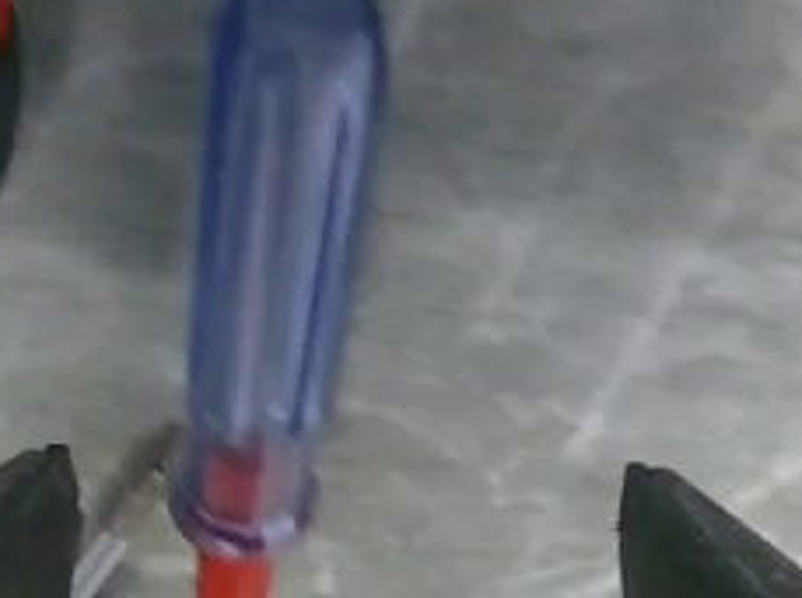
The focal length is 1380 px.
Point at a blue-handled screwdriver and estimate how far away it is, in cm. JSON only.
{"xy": [274, 267], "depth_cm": 15.5}
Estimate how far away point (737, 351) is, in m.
0.194
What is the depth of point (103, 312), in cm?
17.5
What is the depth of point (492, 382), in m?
0.193
